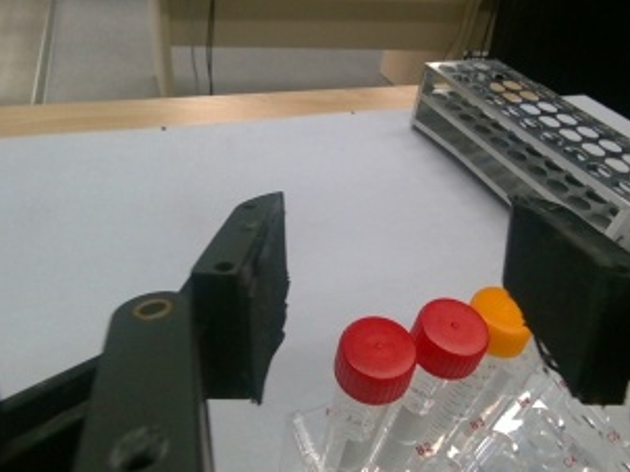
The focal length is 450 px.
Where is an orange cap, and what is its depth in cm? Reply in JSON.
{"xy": [493, 302], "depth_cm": 14.1}
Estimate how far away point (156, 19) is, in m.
1.486
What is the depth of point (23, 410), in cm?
6.1
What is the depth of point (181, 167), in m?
0.376
